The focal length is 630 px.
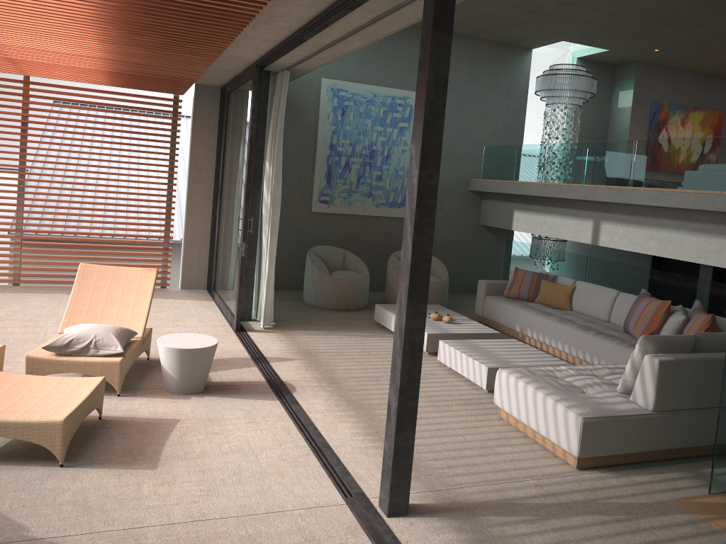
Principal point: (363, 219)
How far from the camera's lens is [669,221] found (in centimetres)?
708

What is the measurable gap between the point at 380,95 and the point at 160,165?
3516 mm

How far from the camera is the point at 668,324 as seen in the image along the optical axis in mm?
6052

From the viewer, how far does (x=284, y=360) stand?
5968 millimetres

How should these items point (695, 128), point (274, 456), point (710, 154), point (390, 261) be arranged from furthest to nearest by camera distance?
point (695, 128) → point (390, 261) → point (710, 154) → point (274, 456)

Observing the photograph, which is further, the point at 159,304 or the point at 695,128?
the point at 695,128

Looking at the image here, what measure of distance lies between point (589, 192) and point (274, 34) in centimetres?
459

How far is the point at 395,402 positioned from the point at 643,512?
5.41ft

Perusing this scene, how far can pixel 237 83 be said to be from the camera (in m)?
7.75

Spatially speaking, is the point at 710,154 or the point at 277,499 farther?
the point at 710,154

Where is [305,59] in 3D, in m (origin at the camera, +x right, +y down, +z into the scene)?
(-0.58, -1.60, 6.29)

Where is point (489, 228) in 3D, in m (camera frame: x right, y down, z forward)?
(2.20, 0.16, 10.87)

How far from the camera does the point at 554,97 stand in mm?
10563

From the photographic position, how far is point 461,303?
979 centimetres

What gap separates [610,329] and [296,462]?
421 centimetres

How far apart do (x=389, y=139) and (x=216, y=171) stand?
9.09 ft

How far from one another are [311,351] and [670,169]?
4439 millimetres

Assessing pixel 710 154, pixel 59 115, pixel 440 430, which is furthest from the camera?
pixel 59 115

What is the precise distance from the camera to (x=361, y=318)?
8.10 meters

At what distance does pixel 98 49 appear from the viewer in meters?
5.75

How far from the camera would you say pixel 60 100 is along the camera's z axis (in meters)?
8.38

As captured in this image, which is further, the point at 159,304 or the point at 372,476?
the point at 159,304

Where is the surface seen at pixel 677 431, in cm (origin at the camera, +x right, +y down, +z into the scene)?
(217, 146, 432)
